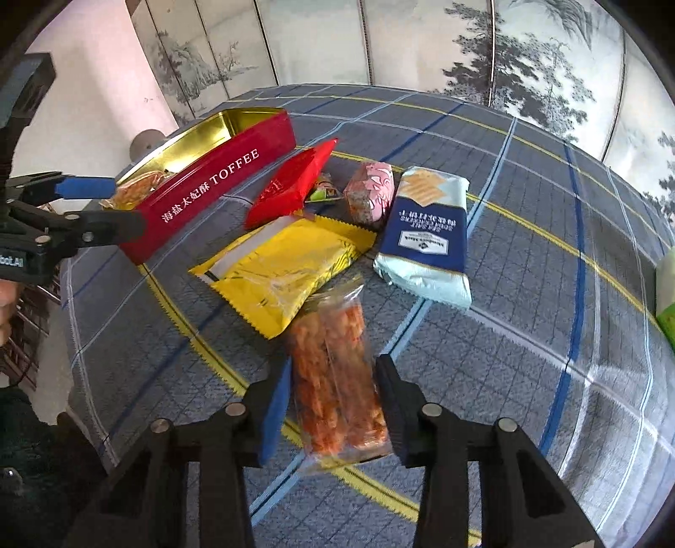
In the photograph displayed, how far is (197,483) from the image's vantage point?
98 millimetres

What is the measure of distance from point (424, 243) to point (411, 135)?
0.669 feet

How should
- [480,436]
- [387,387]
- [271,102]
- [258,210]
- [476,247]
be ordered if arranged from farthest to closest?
[271,102] → [258,210] → [476,247] → [387,387] → [480,436]

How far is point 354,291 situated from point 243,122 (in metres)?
0.344

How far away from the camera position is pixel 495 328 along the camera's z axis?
0.416 feet

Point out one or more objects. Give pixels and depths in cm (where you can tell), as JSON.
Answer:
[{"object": "clear orange-snack pack", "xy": [338, 380]}, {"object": "plaid cloth", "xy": [527, 236], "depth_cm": 15.9}, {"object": "yellow pouch", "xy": [283, 266], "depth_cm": 14.3}]

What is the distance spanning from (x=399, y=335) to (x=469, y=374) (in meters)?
0.044

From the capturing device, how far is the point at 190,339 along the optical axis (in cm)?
14.8

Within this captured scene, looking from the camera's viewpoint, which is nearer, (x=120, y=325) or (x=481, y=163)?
(x=120, y=325)

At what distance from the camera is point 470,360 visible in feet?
0.394

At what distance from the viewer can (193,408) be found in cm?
12.2

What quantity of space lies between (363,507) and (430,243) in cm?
14.8

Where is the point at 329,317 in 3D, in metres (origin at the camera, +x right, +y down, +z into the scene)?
(-0.001, 0.012, 0.124)

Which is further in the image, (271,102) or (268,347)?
(271,102)

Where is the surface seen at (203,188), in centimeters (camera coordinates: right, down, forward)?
(-12.7, -10.2, 21.9)

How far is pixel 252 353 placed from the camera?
0.139m

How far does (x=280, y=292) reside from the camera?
0.132m

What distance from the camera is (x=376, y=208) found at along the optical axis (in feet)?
0.530
